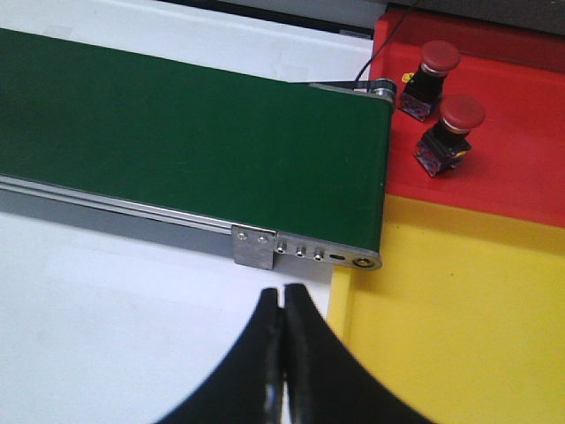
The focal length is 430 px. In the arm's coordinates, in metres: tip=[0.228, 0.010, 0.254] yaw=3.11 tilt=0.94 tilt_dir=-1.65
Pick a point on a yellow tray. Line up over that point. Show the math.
Yellow tray: at (441, 319)
Where the gripper would land: below the image
Error right in the image ≈ 0.143 m
Error up in the image ≈ 0.079 m
Image right, in the arm's axes = (cos(yaw), sin(yaw)) = (cos(3.11), sin(3.11)) = (-1.000, 0.032)
Image up, in the arm's axes = (-sin(yaw), cos(yaw)) = (-0.032, -1.000)
Move = error right × image right + error up × image up = 0.143 × (-1.000, 0.032) + 0.079 × (-0.032, -1.000) = (-0.146, -0.074) m
Goal = tip + move = (0.228, 0.010) + (-0.146, -0.074) = (0.082, -0.064) m
Length of the move = √((-0.146)² + (-0.074)²) = 0.164 m
Already lined up (within 0.02 m)? 0.164 ≥ 0.02, so no
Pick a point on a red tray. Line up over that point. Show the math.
Red tray: at (521, 159)
Where the gripper would land: below the image
Error right in the image ≈ 0.258 m
Error up in the image ≈ 0.243 m
Image right, in the arm's axes = (cos(yaw), sin(yaw)) = (cos(3.11), sin(3.11)) = (-1.000, 0.032)
Image up, in the arm's axes = (-sin(yaw), cos(yaw)) = (-0.032, -1.000)
Move = error right × image right + error up × image up = 0.258 × (-1.000, 0.032) + 0.243 × (-0.032, -1.000) = (-0.266, -0.235) m
Goal = tip + move = (0.228, 0.010) + (-0.266, -0.235) = (-0.038, -0.225) m
Length of the move = √((-0.266)² + (-0.235)²) = 0.355 m
Already lined up (within 0.02 m)? 0.355 ≥ 0.02, so no
